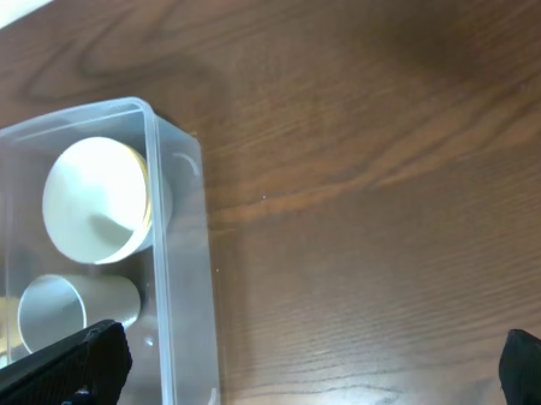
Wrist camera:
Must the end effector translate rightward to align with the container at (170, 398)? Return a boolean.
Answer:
False
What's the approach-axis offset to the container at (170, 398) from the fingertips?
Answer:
13.8 centimetres.
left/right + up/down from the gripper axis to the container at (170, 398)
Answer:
Left: 10.7 centimetres, down: 17.8 centimetres.
